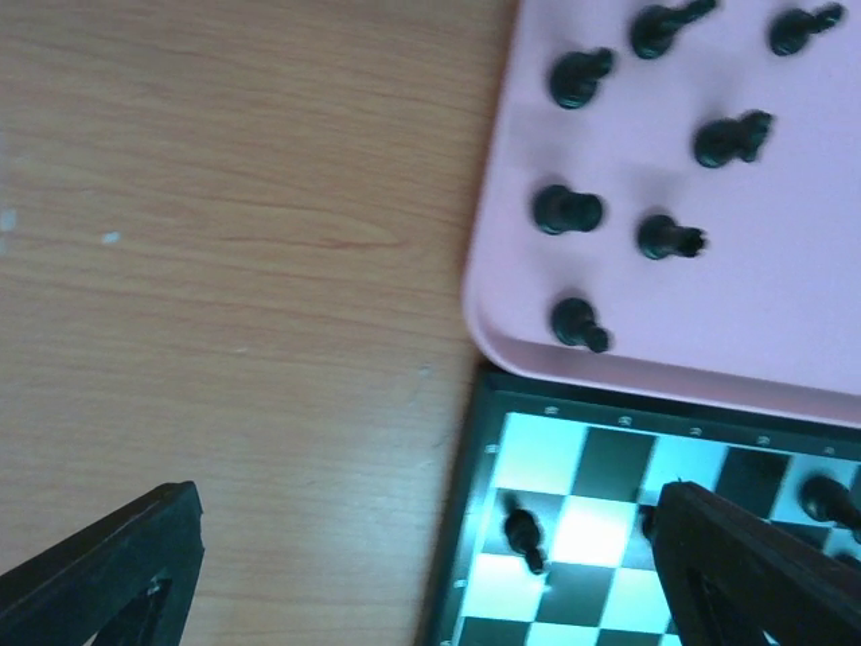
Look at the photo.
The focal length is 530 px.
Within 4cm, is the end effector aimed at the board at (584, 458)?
nope

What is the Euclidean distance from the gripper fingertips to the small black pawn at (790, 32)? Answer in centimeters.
21.4cm

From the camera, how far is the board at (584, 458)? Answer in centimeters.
21.5cm

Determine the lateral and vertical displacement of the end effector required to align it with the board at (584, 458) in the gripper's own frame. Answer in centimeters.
right by 6.4cm; down by 6.8cm

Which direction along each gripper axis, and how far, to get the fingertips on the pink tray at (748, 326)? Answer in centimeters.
right by 13.6cm; down by 2.2cm; forward by 13.1cm

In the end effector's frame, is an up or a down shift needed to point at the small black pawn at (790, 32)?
up

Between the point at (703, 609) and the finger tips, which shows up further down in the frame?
the point at (703, 609)

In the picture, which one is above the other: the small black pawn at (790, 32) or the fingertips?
the small black pawn at (790, 32)

